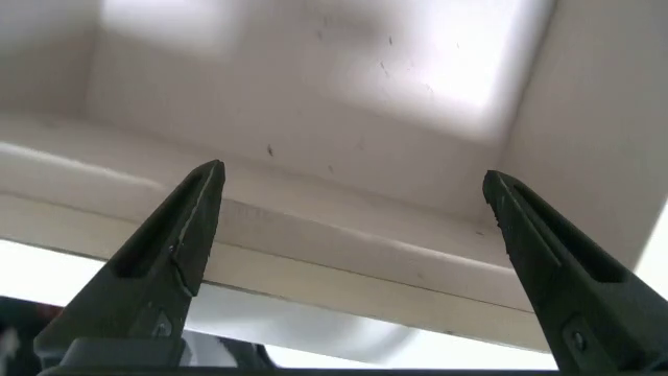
> Give a pixel on the drawer, and its distance along the optical axis in m.
312,94, 0.271 m
